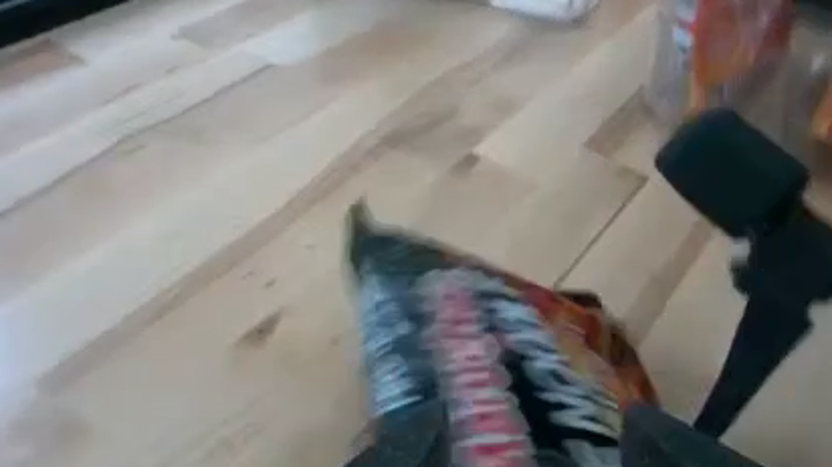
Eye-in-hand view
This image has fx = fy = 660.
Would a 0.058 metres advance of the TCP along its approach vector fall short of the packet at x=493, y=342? yes
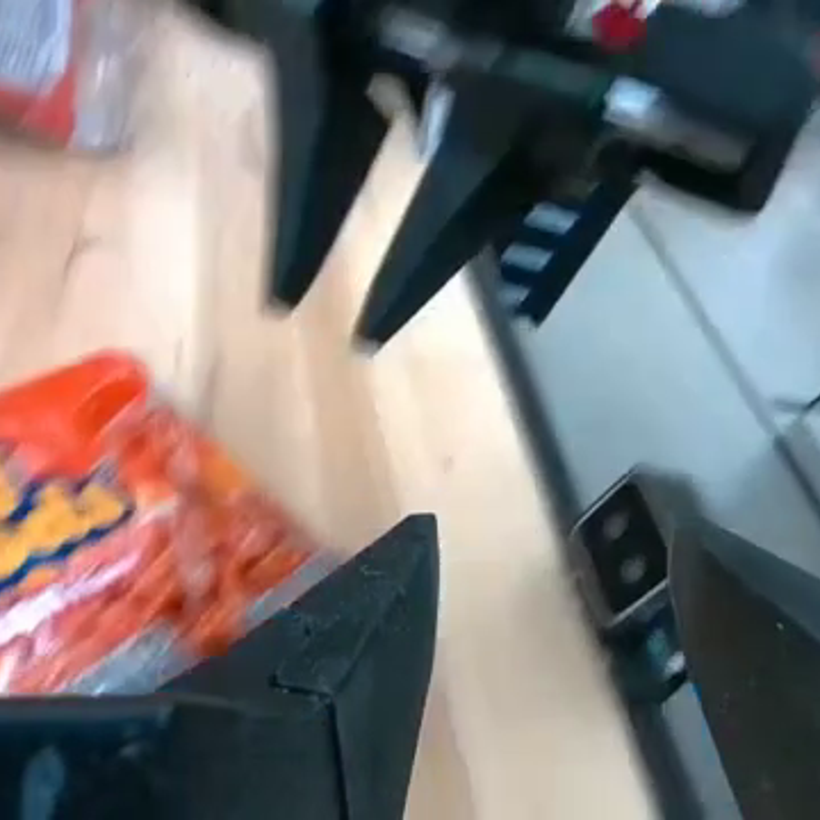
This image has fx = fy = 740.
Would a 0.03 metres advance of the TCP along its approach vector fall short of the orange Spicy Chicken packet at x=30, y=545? yes
